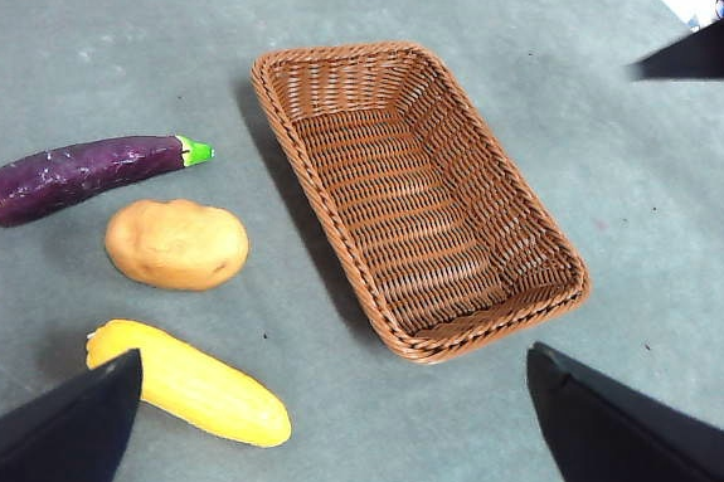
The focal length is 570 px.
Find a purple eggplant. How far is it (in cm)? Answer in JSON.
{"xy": [45, 181], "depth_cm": 38.9}
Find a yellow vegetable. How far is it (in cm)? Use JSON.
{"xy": [185, 380], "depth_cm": 34.0}
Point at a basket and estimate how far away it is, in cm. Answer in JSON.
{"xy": [455, 257], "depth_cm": 49.7}
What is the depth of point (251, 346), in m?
0.407
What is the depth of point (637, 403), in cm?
10.0
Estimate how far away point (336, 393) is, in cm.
40.6
